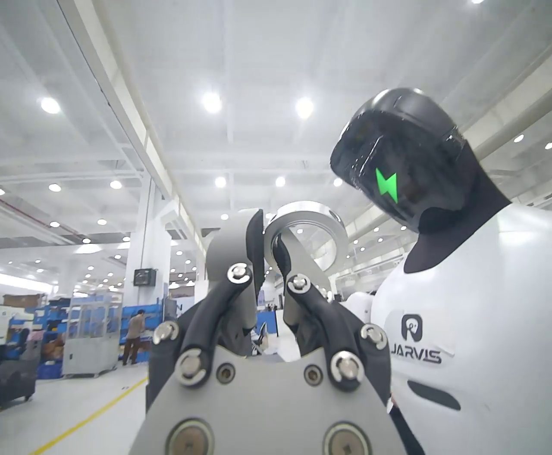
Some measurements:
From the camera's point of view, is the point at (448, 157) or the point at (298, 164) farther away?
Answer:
The point at (298, 164).
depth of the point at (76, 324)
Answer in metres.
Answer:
About 4.54 m.
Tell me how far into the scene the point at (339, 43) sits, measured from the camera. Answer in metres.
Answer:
About 3.33 m.
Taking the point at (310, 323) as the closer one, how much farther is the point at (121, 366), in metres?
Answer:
About 4.85 m.
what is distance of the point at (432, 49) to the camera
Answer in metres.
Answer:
About 3.42 m.
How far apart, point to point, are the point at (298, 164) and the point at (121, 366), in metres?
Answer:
About 6.93 m.
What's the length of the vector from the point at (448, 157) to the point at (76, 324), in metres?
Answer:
About 6.82 m.
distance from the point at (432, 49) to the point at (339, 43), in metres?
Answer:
About 1.81 m.
